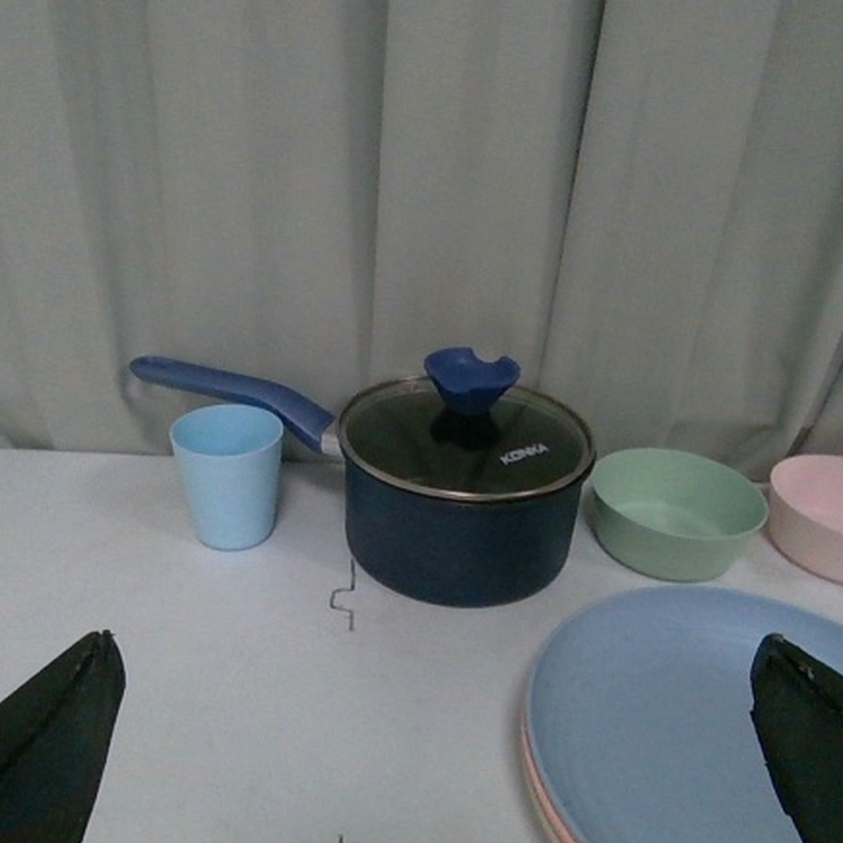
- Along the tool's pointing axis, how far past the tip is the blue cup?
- About 36.8 cm, forward only.
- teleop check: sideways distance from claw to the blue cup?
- Looks like 8.2 cm left.
